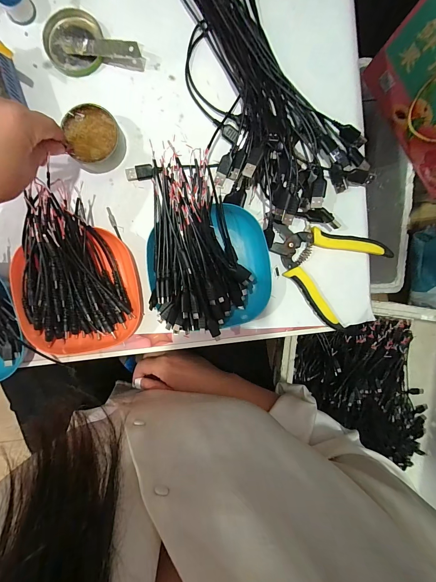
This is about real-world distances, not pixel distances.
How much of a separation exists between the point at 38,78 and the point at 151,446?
424mm

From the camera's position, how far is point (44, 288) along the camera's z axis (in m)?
0.31

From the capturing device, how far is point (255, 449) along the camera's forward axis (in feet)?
0.82

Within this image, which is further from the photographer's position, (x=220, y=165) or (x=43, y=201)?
(x=220, y=165)

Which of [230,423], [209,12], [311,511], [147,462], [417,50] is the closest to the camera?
[311,511]

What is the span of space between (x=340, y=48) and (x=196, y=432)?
46.3cm

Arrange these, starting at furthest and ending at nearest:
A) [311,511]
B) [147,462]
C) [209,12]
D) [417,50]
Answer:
[417,50] → [209,12] → [147,462] → [311,511]

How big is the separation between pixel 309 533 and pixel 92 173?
15.84 inches

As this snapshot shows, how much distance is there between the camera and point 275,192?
0.33 meters

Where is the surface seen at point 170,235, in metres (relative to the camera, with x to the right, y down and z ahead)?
(-0.052, -0.060, 0.300)

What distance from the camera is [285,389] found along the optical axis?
0.43m

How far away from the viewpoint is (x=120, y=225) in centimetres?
33.8

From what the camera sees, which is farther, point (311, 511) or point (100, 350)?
point (100, 350)

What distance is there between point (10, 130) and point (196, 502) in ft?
1.05

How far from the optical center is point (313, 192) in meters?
0.32

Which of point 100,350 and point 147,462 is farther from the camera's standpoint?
point 100,350

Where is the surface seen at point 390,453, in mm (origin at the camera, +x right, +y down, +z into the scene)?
(406, 381, 645)

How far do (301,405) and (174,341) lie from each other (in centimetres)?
19.1

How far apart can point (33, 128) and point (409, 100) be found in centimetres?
65.2

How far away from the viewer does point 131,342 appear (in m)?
0.35

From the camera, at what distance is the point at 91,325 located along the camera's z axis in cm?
33.0

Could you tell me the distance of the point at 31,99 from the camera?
0.32 meters

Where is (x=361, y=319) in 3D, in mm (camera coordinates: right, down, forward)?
(186, 37, 356)
